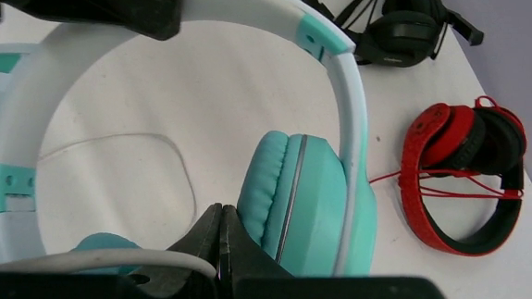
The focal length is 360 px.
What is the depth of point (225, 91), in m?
0.42
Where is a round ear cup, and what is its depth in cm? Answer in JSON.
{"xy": [501, 151], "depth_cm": 42.9}
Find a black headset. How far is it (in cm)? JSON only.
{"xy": [400, 40], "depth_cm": 42.3}
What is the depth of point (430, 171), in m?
0.41
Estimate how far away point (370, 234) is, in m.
0.14
